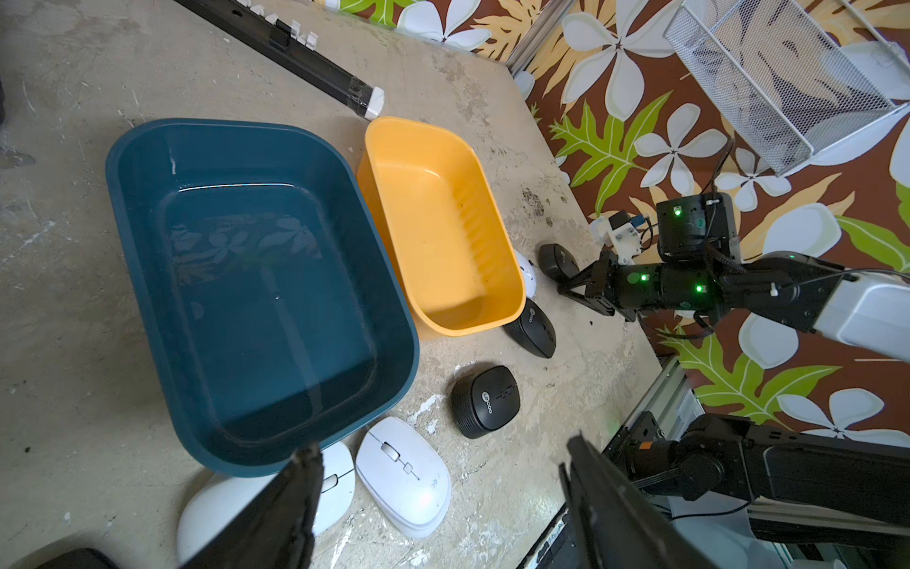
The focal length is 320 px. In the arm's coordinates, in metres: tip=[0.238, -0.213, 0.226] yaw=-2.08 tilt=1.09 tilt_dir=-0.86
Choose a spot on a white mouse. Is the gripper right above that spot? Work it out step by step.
White mouse: at (401, 475)
Where the gripper would land: (303, 467)
Error right in the image ~ 0.073 m
Error up in the image ~ -0.005 m
Image right, in the arm's axes = (cos(yaw), sin(yaw)) = (cos(-2.08), sin(-2.08)) = (-0.487, -0.873)
Image up, in the arm's axes = (-sin(yaw), cos(yaw)) = (0.873, -0.487)
Move = error right * image right + error up * image up = 0.073 * (-0.487, -0.873) + (-0.005) * (0.873, -0.487) = (-0.040, -0.061) m
Goal = tip + move = (0.238, -0.213) + (-0.040, -0.061) = (0.198, -0.274) m
Length of the move = sqrt((-0.040)**2 + (-0.061)**2) = 0.073 m
Lined up (within 0.02 m)? 0.073 >= 0.02, so no
